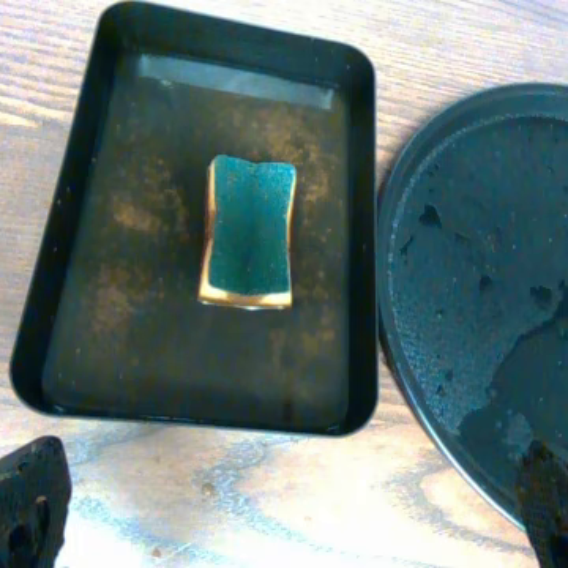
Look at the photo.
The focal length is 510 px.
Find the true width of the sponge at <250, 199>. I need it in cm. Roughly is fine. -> 5 centimetres, roughly.
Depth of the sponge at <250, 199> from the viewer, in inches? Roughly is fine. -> It's roughly 12 inches from the lens.
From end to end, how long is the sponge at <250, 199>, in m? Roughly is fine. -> It measures roughly 0.09 metres.
